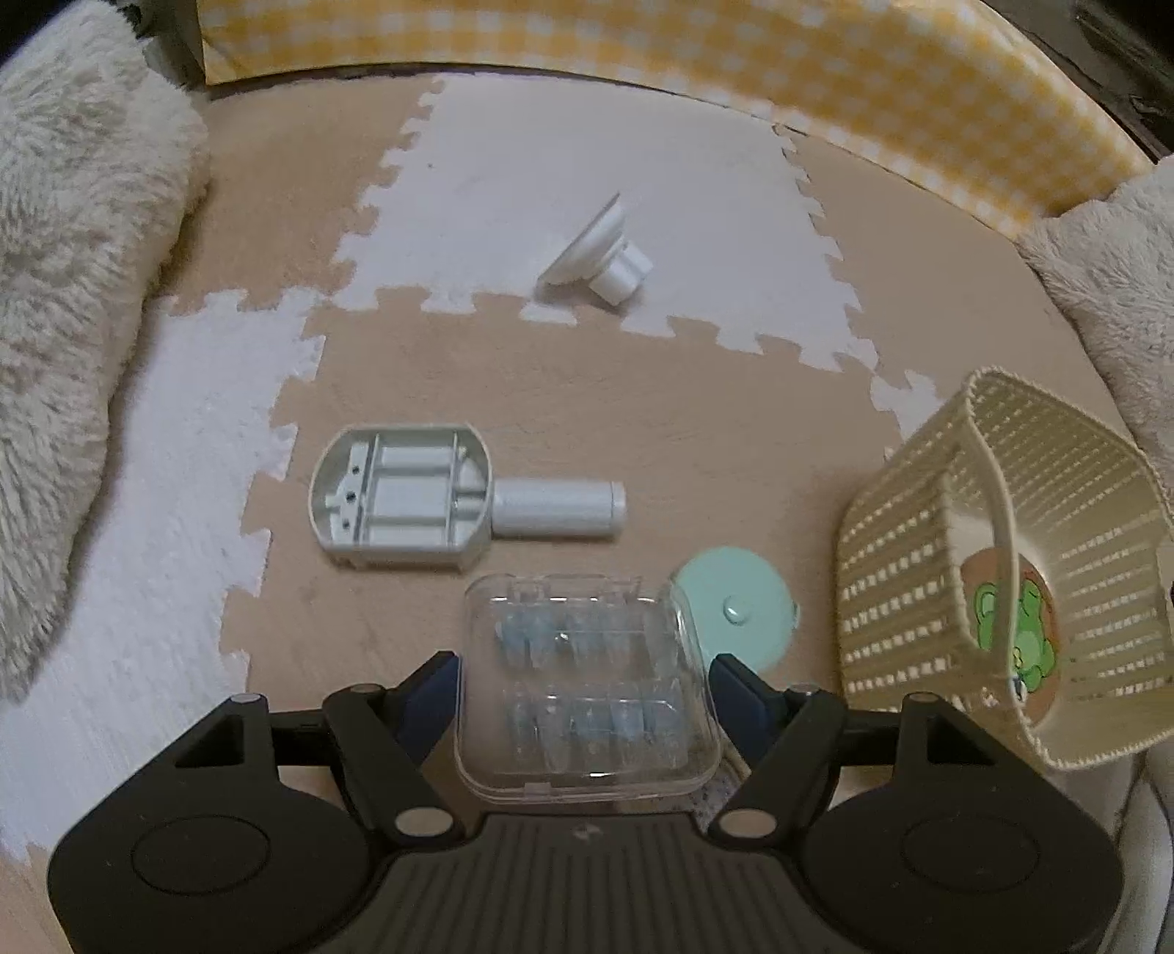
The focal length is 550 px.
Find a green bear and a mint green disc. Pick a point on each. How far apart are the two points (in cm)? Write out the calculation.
Green bear: pixel (1033, 654), depth ≈ 20.7 cm
Mint green disc: pixel (743, 610), depth ≈ 18.9 cm
Gap in the image plane ≈ 17.8 cm
Depth gap = 20.7 - 18.9 = 1.8 cm
Total distance = sqrt(gap in the image plane^2 + depth gap^2) = sqrt(17.8^2 + 1.8^2) = 17.9 cm
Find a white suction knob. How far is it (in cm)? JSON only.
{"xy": [601, 260], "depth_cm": 21.8}
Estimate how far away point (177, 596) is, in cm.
16.7
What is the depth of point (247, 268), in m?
0.22
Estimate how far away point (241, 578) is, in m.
0.17
